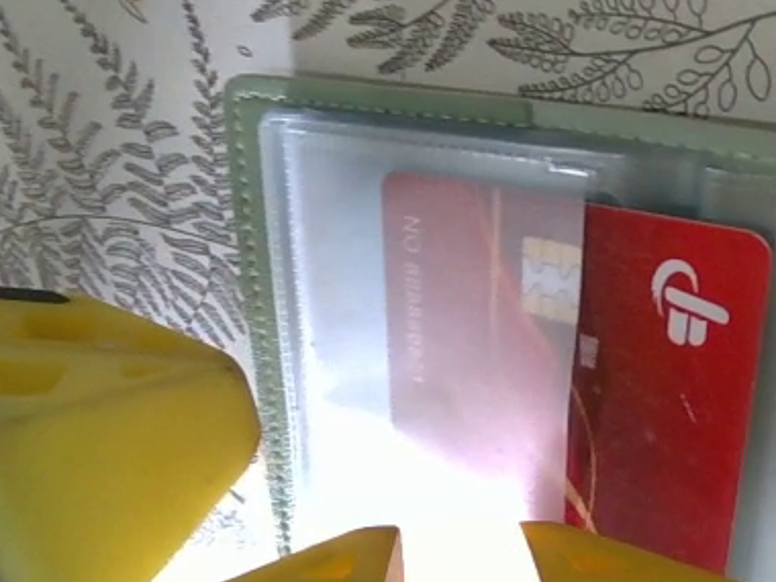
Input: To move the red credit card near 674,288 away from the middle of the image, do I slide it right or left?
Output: right
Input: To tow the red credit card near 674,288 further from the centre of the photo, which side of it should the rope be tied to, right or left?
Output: right
